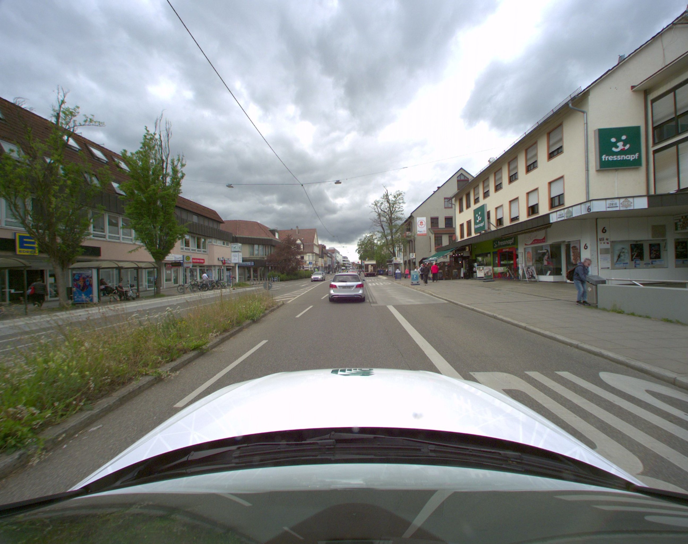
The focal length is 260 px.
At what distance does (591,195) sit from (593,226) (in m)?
1.64

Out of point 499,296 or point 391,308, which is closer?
point 391,308

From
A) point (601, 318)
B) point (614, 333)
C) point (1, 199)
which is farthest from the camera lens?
point (1, 199)

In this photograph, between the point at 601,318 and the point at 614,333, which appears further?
the point at 601,318

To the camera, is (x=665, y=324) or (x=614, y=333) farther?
(x=665, y=324)

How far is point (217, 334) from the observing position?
5.75 m

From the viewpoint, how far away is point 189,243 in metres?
41.0

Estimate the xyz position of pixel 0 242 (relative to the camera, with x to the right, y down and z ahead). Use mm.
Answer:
(-20318, -1627, 15000)

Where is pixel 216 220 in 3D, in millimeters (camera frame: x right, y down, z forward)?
(-21532, -8105, 41908)

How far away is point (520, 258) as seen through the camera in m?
18.4

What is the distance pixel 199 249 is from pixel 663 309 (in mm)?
41882

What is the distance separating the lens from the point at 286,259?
1892 inches

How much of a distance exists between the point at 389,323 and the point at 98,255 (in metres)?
25.2

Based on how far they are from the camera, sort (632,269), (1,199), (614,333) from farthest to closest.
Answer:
(1,199) > (632,269) > (614,333)

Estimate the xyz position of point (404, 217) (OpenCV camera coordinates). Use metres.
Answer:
(9.05, -8.54, 41.86)

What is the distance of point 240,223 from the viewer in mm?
49513

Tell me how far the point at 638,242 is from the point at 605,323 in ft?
35.3

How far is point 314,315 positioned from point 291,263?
38.1 m

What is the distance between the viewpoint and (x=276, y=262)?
45389 mm

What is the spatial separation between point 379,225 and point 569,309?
118 feet

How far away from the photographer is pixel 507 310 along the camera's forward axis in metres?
8.15

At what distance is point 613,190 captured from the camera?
508 inches

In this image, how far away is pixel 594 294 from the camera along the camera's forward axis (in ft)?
25.7
